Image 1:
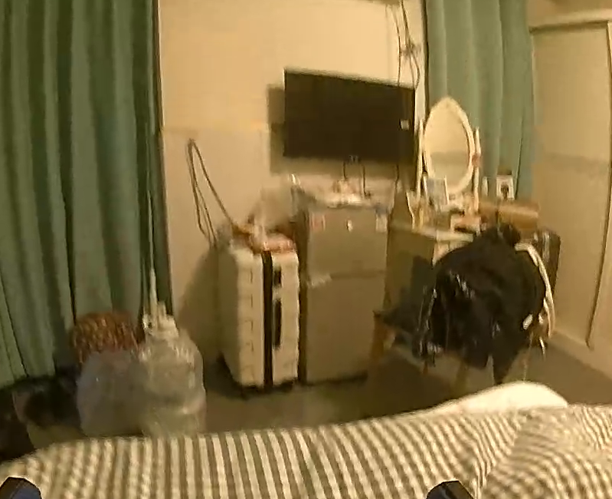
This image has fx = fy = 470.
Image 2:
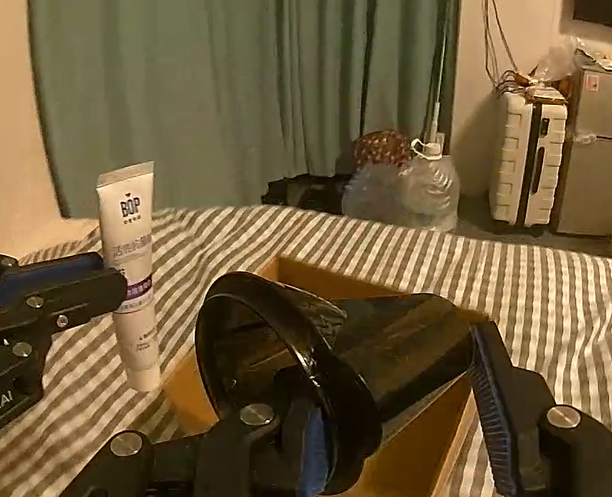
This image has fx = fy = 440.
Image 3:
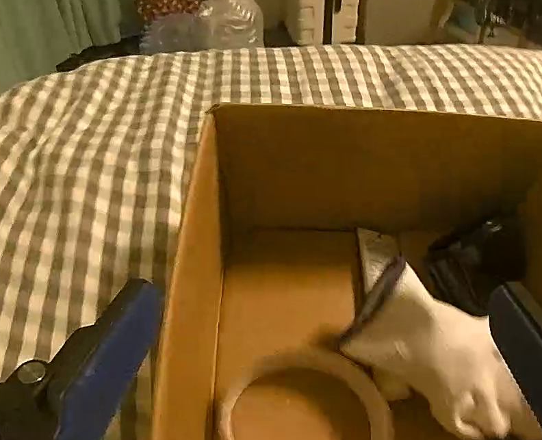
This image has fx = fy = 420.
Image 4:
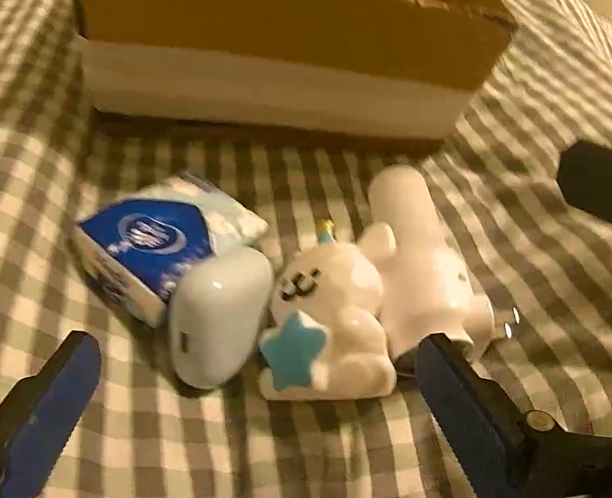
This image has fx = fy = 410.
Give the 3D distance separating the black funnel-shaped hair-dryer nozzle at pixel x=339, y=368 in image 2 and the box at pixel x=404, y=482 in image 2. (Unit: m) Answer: 0.31
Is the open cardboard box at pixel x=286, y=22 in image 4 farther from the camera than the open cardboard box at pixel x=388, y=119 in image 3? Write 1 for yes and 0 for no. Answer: 0
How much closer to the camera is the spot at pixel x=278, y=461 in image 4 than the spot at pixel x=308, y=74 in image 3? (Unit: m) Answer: 0.26
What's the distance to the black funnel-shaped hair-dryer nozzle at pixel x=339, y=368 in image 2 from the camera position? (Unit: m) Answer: 0.09
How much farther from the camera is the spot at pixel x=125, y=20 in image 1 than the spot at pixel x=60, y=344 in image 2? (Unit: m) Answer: 1.54
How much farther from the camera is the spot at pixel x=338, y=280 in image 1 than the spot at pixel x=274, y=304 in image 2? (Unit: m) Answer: 1.94
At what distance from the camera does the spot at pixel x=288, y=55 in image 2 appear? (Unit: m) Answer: 2.14
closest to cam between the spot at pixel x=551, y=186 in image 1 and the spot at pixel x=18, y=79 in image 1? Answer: spot at pixel x=18, y=79 in image 1
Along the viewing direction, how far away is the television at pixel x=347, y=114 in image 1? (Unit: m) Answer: 2.30
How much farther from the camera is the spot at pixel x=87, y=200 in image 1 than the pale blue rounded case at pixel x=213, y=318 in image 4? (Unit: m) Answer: 1.93
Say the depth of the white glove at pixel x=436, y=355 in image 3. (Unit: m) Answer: 0.18
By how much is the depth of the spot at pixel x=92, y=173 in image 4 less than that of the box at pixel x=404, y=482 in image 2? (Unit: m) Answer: 0.16
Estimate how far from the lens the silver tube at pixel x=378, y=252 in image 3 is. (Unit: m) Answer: 0.27
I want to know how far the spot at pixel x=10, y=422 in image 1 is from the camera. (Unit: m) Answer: 1.59
